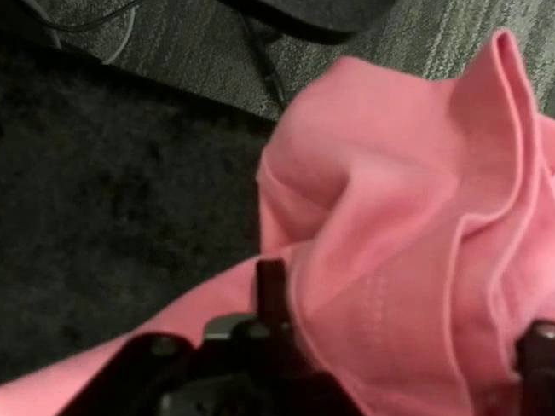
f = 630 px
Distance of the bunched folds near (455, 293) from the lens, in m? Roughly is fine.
around 0.13 m
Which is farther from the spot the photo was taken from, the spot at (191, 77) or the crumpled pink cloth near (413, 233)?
the spot at (191, 77)
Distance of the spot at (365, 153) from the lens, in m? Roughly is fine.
around 0.15 m
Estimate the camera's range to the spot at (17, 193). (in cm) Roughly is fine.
around 17 cm
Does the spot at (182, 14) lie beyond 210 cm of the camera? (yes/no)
no
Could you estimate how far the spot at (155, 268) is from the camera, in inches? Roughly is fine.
around 7 in
